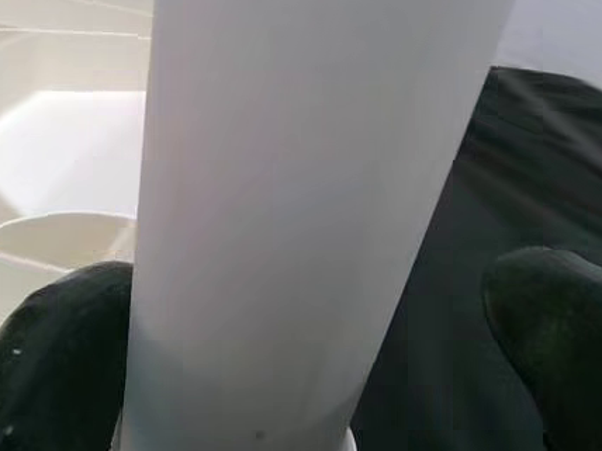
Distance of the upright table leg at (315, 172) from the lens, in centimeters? 6.1 centimeters
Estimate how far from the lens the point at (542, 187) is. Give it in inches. 12.9 inches
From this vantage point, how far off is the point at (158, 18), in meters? 0.063 meters
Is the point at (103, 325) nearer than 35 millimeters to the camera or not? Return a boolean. False
